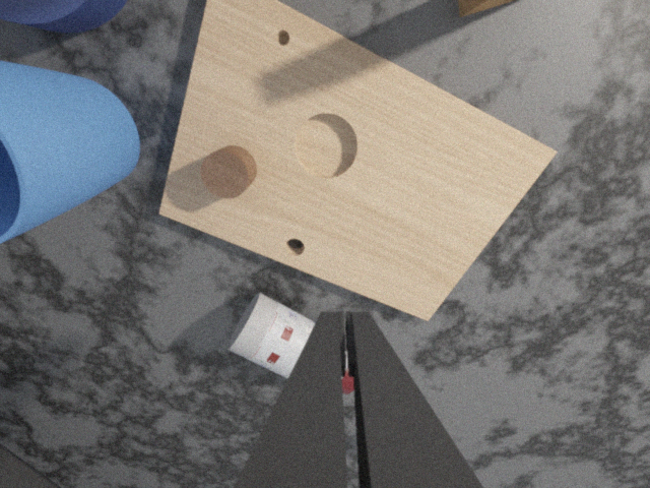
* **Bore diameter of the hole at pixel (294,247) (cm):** 1.3 cm
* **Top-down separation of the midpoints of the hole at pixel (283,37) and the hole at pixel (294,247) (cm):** 12.0 cm
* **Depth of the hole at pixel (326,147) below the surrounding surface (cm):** 0.7 cm
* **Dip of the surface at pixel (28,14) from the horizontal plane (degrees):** 0°
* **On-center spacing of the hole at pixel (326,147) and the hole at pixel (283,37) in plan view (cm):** 5.8 cm
